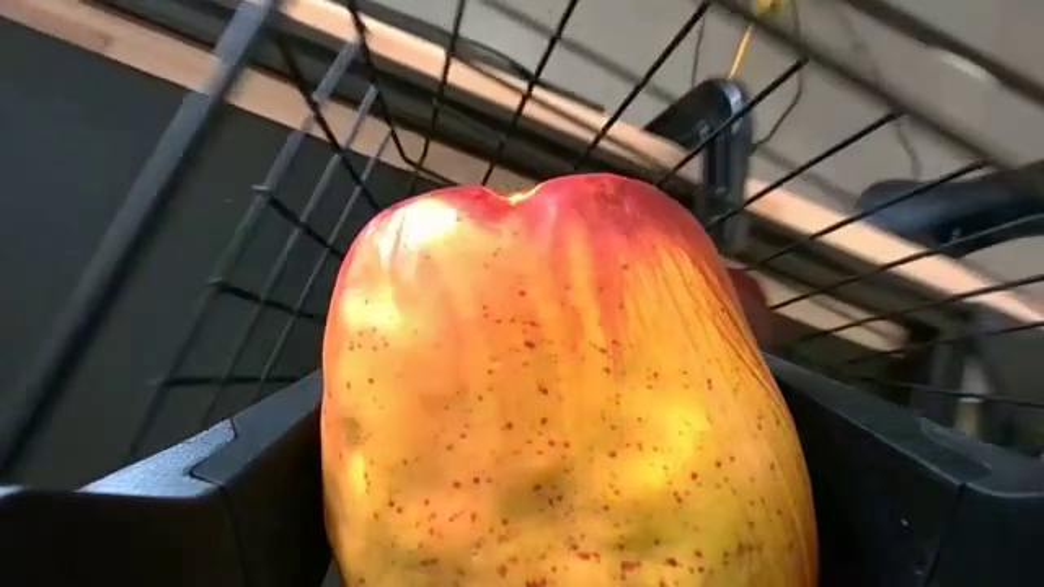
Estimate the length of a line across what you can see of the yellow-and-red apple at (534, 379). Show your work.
Real size: about 6.1 cm
Edges: (323, 379), (774, 379)
Apparent size = 774 - 323 = 451 px
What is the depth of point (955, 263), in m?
0.30
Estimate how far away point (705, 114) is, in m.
0.25
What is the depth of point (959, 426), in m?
0.27
